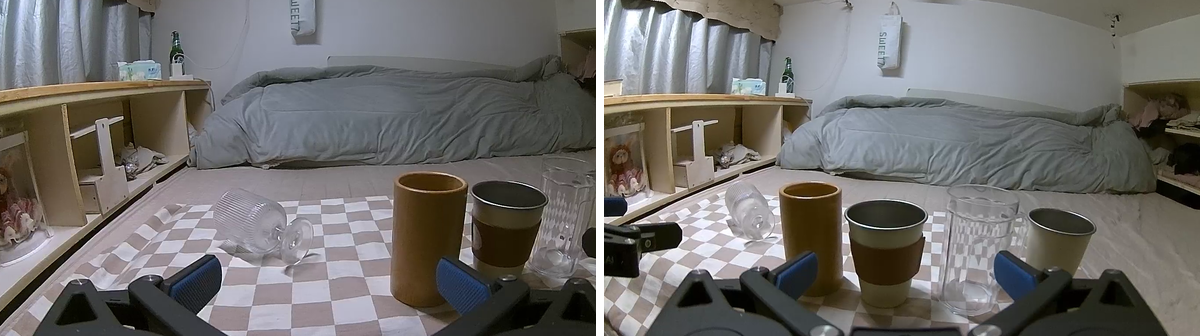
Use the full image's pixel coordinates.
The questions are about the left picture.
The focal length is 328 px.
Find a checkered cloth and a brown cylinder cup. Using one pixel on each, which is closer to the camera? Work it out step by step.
Checkered cloth: at (330, 291), depth ≈ 33.9 cm
Brown cylinder cup: at (428, 245), depth ≈ 28.7 cm
Compare the depths: 28.7 < 33.9
Closer: brown cylinder cup
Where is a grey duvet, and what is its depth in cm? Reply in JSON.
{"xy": [395, 120], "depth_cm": 120.0}
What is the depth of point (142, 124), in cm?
115.7
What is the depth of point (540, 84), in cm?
146.3
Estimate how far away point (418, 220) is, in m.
0.284
